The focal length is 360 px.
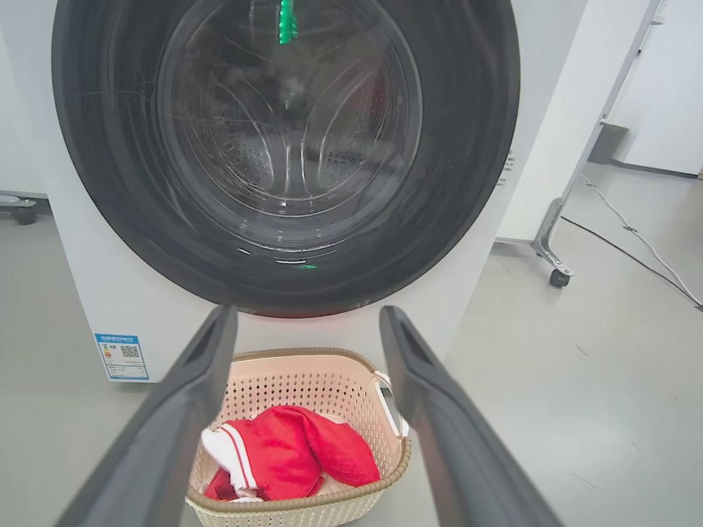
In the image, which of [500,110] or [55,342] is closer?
[500,110]

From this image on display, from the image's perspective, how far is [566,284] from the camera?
117.9 cm

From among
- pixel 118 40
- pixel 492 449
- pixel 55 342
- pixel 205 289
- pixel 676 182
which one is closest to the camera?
pixel 492 449

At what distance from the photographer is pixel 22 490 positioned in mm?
404

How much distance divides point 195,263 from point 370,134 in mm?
267

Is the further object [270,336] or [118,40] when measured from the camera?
[270,336]

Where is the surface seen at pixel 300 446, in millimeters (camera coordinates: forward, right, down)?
(474, -69, 252)

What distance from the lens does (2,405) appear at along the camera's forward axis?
493mm

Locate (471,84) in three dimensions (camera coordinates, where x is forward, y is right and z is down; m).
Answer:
(0.378, 0.120, -0.179)

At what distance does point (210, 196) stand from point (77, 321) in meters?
0.49

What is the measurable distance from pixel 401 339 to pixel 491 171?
1.219ft

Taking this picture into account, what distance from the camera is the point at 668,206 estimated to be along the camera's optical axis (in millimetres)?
2321

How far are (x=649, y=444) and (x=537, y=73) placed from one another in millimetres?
723

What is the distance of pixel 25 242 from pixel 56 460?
0.71 metres

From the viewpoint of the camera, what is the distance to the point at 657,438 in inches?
28.11

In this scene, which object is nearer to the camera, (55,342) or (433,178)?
(433,178)

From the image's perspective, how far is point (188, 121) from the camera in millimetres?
407

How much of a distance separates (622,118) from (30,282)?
146.71 inches

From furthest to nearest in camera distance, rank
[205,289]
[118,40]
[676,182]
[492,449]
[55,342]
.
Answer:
[676,182]
[55,342]
[205,289]
[118,40]
[492,449]

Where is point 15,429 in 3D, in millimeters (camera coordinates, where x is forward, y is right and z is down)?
(468, -509, 251)

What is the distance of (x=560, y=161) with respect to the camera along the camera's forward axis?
3.723 ft

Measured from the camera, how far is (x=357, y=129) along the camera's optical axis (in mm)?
440

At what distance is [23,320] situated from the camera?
0.65m
